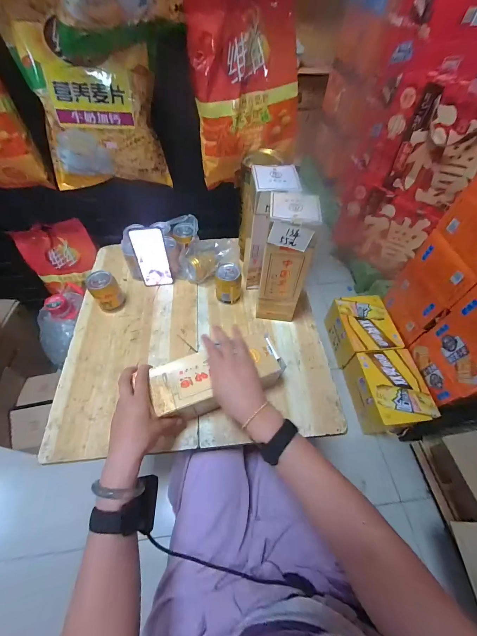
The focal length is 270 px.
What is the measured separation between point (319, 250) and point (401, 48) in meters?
0.89

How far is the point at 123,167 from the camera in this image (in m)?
0.63

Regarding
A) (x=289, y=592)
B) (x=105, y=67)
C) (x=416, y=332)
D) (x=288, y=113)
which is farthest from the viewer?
(x=416, y=332)

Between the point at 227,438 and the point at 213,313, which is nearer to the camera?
the point at 227,438

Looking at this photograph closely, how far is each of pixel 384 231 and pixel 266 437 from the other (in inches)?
46.03

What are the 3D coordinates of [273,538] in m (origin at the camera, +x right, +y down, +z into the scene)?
(0.069, 0.432, 0.524)

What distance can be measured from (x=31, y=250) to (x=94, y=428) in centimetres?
64.4

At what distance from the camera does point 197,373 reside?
493mm

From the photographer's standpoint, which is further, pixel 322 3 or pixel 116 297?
pixel 322 3

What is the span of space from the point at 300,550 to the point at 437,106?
125.0 cm

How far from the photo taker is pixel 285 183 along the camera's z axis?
51.4cm

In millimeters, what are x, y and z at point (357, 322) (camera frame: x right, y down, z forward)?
(507, 20, 1133)

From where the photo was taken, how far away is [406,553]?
299 millimetres

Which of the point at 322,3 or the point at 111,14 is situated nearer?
the point at 111,14

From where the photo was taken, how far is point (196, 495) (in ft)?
1.69

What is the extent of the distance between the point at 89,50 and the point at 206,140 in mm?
248

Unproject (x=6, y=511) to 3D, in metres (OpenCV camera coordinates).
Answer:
(-0.801, 0.668, 0.922)

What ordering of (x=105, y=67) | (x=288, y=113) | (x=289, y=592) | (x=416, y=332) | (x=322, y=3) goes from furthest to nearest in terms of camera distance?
(x=322, y=3), (x=416, y=332), (x=288, y=113), (x=105, y=67), (x=289, y=592)

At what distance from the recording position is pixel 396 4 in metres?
1.03

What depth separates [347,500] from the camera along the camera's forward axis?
35.2 cm

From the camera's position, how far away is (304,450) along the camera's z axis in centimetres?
40.2

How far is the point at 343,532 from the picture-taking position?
1.109ft

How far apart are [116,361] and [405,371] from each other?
990mm
